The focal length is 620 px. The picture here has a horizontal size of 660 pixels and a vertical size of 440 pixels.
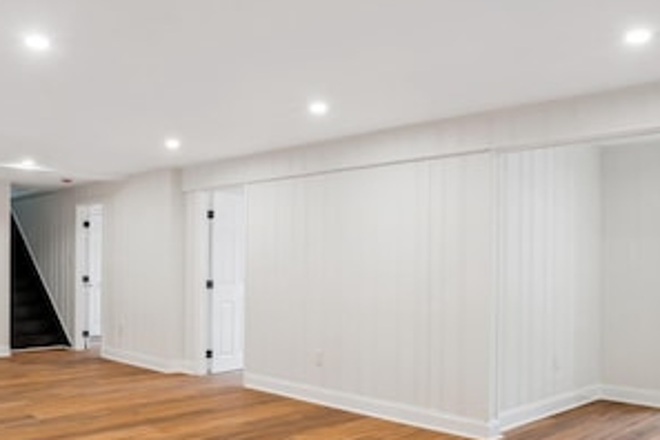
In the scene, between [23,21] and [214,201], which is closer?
[23,21]

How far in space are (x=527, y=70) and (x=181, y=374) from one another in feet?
17.9

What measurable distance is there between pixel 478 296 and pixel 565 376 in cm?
166

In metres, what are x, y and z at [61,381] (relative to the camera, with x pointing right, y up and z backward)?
(-3.11, -1.87, -6.91)

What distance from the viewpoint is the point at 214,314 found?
772 centimetres

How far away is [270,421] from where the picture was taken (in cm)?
518

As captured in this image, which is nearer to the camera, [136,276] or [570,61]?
[570,61]

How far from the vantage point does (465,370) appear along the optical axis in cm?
488

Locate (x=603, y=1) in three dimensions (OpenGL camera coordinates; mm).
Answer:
(1175, 931, -2826)

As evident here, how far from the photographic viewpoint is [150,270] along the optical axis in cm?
805

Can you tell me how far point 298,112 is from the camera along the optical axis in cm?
483

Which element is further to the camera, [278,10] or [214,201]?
[214,201]

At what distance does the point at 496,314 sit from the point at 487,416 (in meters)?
0.79

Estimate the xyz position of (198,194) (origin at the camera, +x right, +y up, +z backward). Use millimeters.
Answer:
(-1645, 289, -7723)

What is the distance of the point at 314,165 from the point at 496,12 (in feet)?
11.0

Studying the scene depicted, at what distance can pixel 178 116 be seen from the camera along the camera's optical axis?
494cm

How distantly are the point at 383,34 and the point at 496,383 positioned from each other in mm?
2928

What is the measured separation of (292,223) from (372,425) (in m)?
2.25

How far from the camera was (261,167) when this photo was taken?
6.71 m

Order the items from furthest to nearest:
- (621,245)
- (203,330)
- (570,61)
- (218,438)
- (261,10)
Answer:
1. (203,330)
2. (621,245)
3. (218,438)
4. (570,61)
5. (261,10)

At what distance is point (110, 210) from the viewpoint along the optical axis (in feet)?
29.0

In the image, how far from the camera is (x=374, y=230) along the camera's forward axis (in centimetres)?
564

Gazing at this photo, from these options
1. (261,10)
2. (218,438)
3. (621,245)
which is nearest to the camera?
(261,10)
